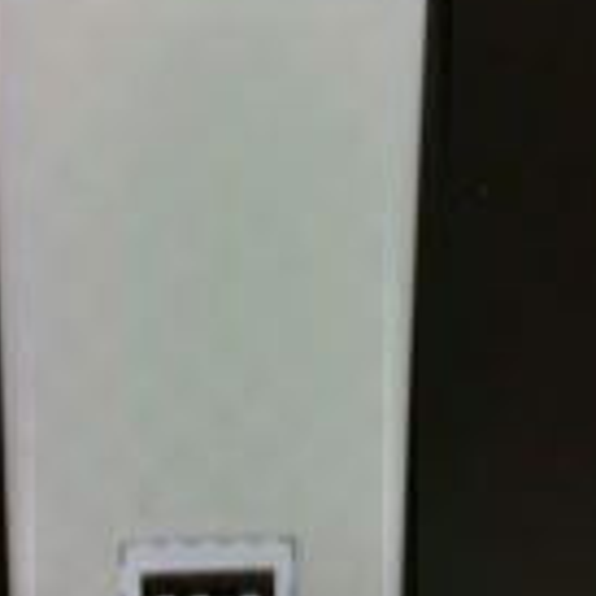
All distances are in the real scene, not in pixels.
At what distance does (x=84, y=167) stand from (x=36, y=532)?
30 millimetres

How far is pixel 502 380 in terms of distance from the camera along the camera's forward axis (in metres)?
0.29

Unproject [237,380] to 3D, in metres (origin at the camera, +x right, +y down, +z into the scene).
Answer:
(-0.009, 0.007, 0.096)

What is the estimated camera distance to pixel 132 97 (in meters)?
0.09

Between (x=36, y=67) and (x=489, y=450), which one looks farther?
(x=489, y=450)

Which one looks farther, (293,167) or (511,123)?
(511,123)

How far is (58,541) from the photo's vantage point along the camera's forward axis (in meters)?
0.10

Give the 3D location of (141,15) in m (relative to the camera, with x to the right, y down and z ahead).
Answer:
(-0.020, -0.021, 0.088)

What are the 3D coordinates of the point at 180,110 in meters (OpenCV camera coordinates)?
(-0.016, -0.014, 0.090)

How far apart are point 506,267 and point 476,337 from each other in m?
0.02

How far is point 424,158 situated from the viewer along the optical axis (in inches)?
10.58

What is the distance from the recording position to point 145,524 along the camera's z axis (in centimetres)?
9.8

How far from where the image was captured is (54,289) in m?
0.09

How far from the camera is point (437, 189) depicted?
0.27 m

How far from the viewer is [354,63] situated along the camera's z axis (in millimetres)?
92

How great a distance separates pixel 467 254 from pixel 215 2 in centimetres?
20.4

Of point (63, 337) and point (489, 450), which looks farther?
point (489, 450)

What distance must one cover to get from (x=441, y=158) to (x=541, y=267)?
0.160ft

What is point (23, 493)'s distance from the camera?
0.311ft

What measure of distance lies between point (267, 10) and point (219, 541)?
0.141 feet

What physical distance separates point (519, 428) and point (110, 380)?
0.752 feet
